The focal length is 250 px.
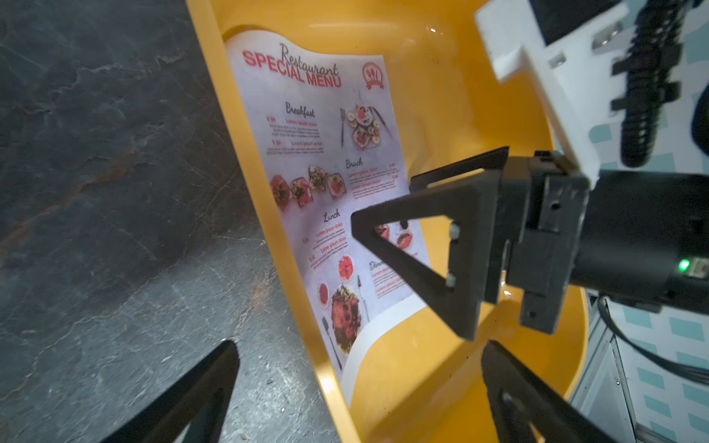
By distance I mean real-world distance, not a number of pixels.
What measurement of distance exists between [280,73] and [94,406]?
0.200m

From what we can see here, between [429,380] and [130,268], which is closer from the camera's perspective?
[130,268]

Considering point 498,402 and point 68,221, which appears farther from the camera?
point 68,221

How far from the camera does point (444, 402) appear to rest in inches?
8.70

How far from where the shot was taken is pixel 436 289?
12.1 cm

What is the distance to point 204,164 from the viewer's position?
0.490ft

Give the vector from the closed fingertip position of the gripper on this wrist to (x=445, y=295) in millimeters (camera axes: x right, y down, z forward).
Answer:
(41, -16, 19)

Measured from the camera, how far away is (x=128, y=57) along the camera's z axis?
0.135 metres

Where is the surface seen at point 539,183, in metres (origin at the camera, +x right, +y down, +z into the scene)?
(0.073, -0.012, 0.099)

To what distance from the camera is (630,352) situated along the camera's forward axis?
1.424 ft

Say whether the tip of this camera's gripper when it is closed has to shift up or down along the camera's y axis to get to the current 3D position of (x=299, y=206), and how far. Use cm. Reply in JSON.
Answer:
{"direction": "up", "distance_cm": 5.6}

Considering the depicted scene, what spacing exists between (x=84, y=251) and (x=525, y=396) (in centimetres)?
19.4

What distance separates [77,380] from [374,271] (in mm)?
174

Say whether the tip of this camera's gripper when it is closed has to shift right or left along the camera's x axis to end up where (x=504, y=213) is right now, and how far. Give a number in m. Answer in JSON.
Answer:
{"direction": "right", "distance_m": 0.055}

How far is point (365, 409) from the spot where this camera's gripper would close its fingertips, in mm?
135

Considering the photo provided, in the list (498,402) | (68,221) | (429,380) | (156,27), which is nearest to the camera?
(498,402)

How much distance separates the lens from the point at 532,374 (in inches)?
2.95

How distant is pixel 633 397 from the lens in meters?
0.459

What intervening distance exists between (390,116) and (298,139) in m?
0.087

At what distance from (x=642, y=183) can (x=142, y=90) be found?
0.831ft

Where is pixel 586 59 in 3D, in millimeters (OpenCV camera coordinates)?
(98, -62, 106)

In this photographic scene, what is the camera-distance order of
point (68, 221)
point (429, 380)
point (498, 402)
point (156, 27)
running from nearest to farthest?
point (498, 402)
point (68, 221)
point (156, 27)
point (429, 380)

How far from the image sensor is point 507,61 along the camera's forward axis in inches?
4.58

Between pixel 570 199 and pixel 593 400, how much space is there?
49.9 cm

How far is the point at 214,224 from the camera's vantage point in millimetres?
151

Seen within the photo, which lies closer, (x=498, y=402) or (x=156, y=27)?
(x=498, y=402)

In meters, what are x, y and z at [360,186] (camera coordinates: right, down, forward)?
(0.003, -0.021, 0.199)
